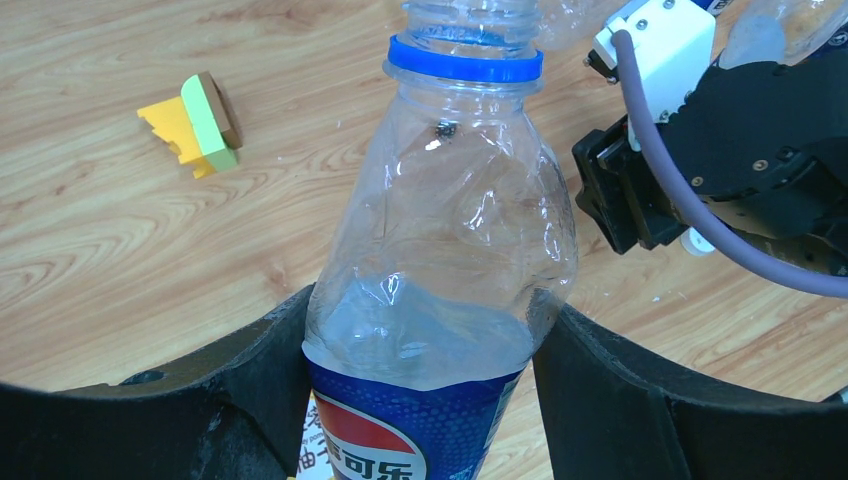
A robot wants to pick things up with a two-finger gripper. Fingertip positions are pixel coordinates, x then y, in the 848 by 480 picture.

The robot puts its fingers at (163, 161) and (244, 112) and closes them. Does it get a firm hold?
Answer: Yes

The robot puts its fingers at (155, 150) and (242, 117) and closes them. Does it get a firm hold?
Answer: Yes

